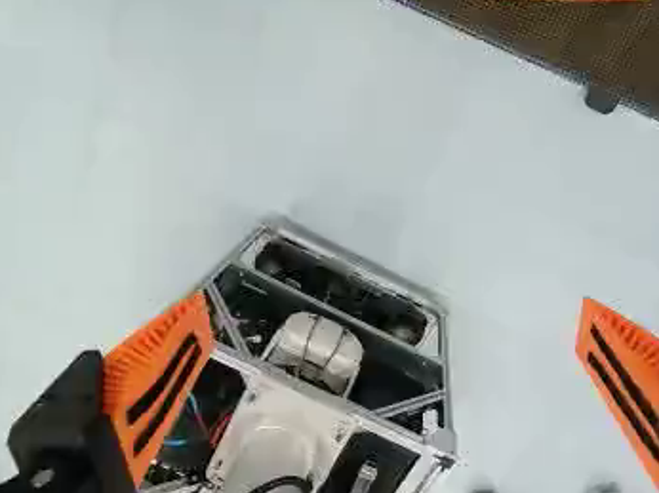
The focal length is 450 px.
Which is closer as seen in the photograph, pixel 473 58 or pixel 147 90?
pixel 473 58

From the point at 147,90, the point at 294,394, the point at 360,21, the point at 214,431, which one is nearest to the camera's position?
the point at 294,394

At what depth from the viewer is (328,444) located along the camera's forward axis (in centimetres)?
76.1

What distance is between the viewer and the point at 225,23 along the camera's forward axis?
1.125 metres

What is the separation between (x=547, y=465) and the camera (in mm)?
1435

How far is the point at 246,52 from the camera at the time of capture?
3.746ft

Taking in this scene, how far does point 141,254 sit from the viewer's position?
1.436 m

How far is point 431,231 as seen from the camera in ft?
3.998

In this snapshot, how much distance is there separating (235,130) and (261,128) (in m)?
0.073

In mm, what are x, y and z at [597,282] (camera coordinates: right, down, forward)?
(736, 102, 1172)

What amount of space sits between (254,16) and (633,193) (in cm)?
105.4

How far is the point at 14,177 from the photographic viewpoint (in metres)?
1.425

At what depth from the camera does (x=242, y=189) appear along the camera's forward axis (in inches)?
50.72

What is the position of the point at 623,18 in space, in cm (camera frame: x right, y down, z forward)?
(29.9, -23.3, 40.9)

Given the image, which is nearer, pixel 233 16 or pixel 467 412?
pixel 233 16

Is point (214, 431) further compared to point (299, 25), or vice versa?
point (299, 25)

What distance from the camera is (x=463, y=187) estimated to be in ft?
3.782

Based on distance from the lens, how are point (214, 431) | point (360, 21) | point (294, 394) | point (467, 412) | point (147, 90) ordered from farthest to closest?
1. point (467, 412)
2. point (147, 90)
3. point (360, 21)
4. point (214, 431)
5. point (294, 394)

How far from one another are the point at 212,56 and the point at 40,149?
0.585 meters

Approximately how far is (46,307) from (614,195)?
5.650 feet

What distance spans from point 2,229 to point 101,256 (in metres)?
0.314

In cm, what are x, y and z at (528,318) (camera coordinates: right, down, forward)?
(57.1, 20.9, 125.5)

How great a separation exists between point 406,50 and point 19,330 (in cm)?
151.1
